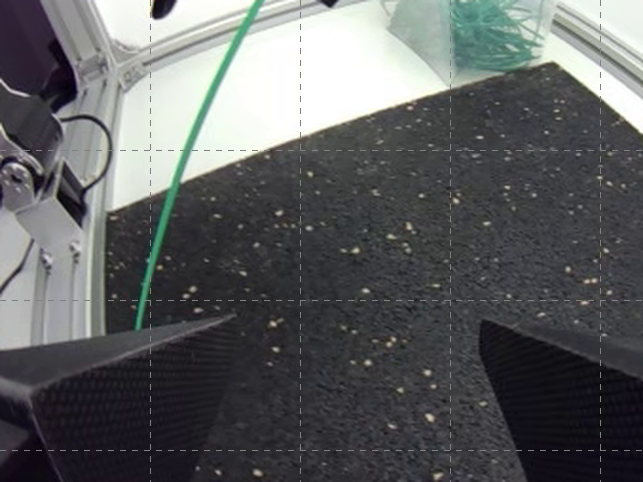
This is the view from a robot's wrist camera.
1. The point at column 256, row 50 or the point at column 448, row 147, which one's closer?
The point at column 448, row 147 is nearer.
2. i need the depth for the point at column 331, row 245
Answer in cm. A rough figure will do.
Close to 37 centimetres.
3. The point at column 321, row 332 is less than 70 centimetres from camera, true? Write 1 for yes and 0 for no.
1
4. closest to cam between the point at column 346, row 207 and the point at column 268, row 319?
I'd say the point at column 268, row 319.
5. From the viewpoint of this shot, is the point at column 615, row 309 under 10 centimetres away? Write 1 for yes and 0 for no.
0
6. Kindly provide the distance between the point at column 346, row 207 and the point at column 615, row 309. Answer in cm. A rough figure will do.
It's about 25 centimetres.
